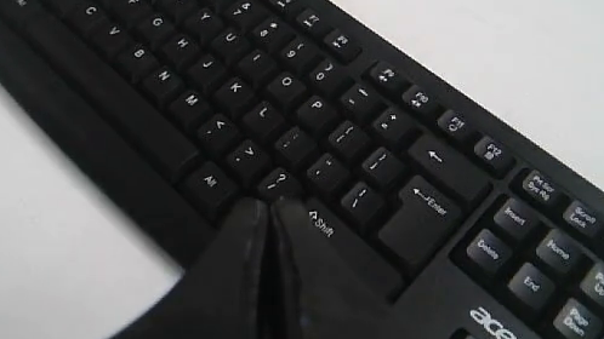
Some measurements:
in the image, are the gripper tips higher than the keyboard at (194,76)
No
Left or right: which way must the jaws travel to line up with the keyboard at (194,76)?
Left
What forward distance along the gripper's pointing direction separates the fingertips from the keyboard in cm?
~16.5 cm
